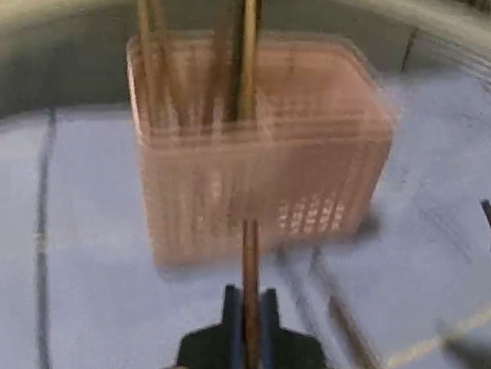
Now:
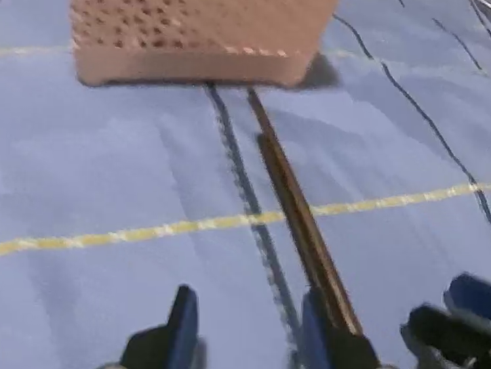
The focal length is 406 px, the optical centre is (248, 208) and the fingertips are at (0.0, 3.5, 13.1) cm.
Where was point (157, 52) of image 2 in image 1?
[227, 240]
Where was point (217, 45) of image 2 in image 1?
[281, 224]
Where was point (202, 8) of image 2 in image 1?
[267, 200]
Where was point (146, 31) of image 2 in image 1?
[217, 226]
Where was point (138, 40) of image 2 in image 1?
[210, 234]
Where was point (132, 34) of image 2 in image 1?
[204, 231]
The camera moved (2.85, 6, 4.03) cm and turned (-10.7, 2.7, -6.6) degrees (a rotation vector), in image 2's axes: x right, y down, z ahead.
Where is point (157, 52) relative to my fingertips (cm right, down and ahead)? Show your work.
Match in image 1: (227, 240)
Lens distortion: too large to triangulate
Depth ~ 21.9 cm
Right of the camera ~ -5.3 cm
Down from the camera ~ -9.0 cm
From the fingertips = (right, down, depth) - fingertips = (-5.3, -9.0, 21.9) - (0.0, 3.5, 13.1) = (-5.3, -12.5, 8.8) cm
If I closed now, would that point be between the fingertips? no
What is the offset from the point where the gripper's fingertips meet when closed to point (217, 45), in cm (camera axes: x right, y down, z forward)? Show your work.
Match in image 1: (281, 224)
Lens distortion: too large to triangulate
Depth ~ 22.7 cm
Right of the camera ~ -1.8 cm
Down from the camera ~ -9.6 cm
From the fingertips = (right, down, depth) - fingertips = (-1.8, -9.6, 22.7) - (0.0, 3.5, 13.1) = (-1.8, -13.1, 9.6) cm
If I closed now, would that point be between the fingertips? no
